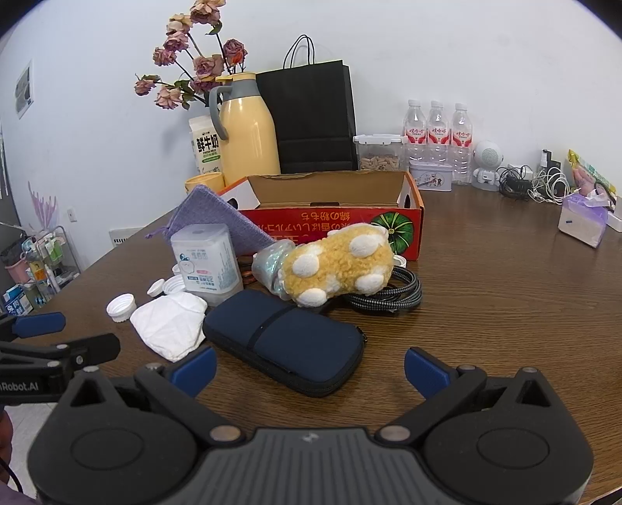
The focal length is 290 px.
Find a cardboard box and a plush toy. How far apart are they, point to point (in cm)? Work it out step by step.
Cardboard box: at (331, 221), depth ≈ 34.7 cm
Plush toy: at (336, 267), depth ≈ 24.3 cm
Gap across the image ≈ 6.1 cm
Depth gap = 34.7 − 24.3 = 10.4 cm
Straight-line distance = √(gap across the image² + depth gap²) = √(6.1² + 10.4²) = 12.1 cm
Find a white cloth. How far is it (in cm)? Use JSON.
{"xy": [170, 328], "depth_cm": 26.6}
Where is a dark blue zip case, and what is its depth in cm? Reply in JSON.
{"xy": [283, 342], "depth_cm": 21.5}
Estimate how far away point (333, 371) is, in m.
0.194
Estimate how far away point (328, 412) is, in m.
0.189
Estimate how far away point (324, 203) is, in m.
0.569
